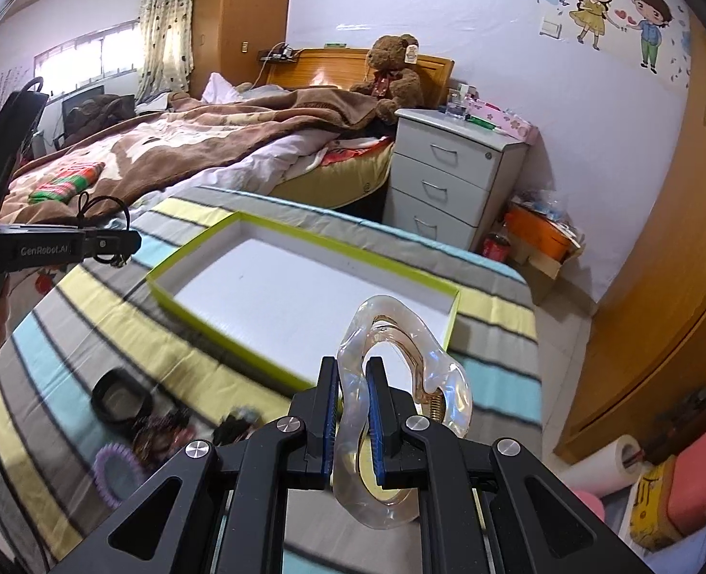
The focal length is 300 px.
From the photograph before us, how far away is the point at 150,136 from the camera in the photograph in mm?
876

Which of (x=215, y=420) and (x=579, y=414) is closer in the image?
(x=215, y=420)

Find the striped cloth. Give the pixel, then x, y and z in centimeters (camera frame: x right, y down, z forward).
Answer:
(495, 383), at (13.0, 8.7, 23.7)

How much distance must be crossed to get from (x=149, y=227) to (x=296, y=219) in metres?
0.229

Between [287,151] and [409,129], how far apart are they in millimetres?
436

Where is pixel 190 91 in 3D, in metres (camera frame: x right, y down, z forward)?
(-1.453, -1.773, 1.943)

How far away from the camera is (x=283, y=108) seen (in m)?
1.171

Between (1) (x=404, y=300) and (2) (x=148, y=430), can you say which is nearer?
(2) (x=148, y=430)

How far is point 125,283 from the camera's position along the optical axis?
10.85 inches

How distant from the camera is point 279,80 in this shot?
1.762 metres

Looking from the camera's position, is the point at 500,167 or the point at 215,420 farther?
the point at 500,167

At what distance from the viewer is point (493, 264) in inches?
14.92

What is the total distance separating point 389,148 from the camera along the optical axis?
1.043 meters

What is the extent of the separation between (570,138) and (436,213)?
0.722m

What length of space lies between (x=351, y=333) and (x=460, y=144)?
922 mm

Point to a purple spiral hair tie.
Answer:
(116,470)

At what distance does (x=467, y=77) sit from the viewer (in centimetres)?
105.3

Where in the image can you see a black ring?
(121, 396)

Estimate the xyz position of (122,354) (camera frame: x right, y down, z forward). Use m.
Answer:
(-0.217, 0.062, 0.212)

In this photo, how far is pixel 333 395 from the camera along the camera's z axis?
0.087m
